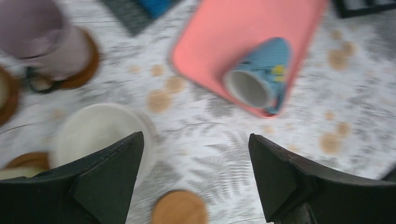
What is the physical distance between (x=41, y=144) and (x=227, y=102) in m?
0.302

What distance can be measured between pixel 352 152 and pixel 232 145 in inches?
9.50

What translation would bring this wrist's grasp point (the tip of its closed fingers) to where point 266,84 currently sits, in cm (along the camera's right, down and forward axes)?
(9.7, -6.0, 13.0)

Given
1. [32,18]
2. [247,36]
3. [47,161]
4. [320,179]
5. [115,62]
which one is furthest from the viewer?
[247,36]

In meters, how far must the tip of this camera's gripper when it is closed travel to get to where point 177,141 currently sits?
0.190

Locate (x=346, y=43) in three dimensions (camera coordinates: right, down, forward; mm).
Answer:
(309, -147, 416)

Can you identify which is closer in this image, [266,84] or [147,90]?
[266,84]

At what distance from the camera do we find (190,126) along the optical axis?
0.341m

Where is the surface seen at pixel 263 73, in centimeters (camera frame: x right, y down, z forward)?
(9.0, -5.7, 28.0)

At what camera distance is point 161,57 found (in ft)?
1.150

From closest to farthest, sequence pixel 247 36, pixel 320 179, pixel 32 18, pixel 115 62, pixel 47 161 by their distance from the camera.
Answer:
pixel 320 179, pixel 32 18, pixel 47 161, pixel 115 62, pixel 247 36

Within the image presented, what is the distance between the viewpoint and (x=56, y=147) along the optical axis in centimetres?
22.3

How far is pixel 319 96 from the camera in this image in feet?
1.274

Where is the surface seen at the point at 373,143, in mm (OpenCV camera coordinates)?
(345, 57, 393)

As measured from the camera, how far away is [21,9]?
0.239 metres

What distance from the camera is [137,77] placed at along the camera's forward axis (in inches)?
13.35

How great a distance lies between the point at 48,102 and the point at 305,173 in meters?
0.367

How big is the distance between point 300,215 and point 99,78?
33.9 cm

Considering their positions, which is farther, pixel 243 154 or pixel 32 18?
pixel 243 154

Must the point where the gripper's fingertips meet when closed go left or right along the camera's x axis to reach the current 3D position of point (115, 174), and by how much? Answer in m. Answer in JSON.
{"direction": "left", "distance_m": 0.039}

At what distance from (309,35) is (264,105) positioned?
205 mm

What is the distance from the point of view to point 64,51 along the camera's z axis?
0.251 m

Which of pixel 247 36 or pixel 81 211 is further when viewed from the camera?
pixel 247 36

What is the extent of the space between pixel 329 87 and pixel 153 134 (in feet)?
1.149

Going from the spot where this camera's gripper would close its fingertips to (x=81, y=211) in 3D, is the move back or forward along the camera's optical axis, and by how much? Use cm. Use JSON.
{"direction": "back", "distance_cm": 7.8}

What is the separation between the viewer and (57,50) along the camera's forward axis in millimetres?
238

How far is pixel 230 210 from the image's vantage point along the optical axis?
0.332 metres
